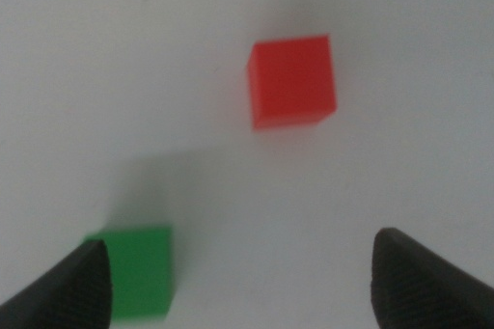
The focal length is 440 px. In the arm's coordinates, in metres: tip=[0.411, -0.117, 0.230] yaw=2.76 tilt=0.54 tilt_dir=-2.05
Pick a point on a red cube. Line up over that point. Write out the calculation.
Red cube: pixel (288, 65)
Going straight down, the gripper lands at: (228, 238)
Error right in the picture ≈ 0.039 m
Error up in the picture ≈ 0.106 m
Picture right, in the arm's axes = (cos(yaw), sin(yaw)) = (cos(2.76), sin(2.76)) = (-0.928, 0.372)
Picture up, in the arm's axes = (-sin(yaw), cos(yaw)) = (-0.372, -0.928)
Move = error right × picture right + error up × picture up = 0.039 × (-0.928, 0.372) + 0.106 × (-0.372, -0.928) = (-0.076, -0.084) m
New position = tip + move = (0.411, -0.117) + (-0.076, -0.084) = (0.335, -0.201) m
Distance to move = √((-0.076)² + (-0.084)²) = 0.113 m
Lined up to begin with (within 0.02 m)? 0.113 ≥ 0.02, so no
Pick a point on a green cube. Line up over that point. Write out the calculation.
Green cube: pixel (139, 247)
Going straight down, the gripper lands at: (228, 238)
Error right in the picture ≈ -0.056 m
Error up in the picture ≈ -0.001 m
Picture right, in the arm's axes = (cos(yaw), sin(yaw)) = (cos(2.76), sin(2.76)) = (-0.928, 0.372)
Picture up, in the arm's axes = (-sin(yaw), cos(yaw)) = (-0.372, -0.928)
Move = error right × picture right + error up × picture up = -0.056 × (-0.928, 0.372) + (-0.001) × (-0.372, -0.928) = (0.052, -0.020) m
New position = tip + move = (0.411, -0.117) + (0.052, -0.020) = (0.463, -0.137) m
Distance to move = √(0.052² + (-0.020)²) = 0.056 m
Lined up to begin with (within 0.02 m)? 0.056 ≥ 0.02, so no
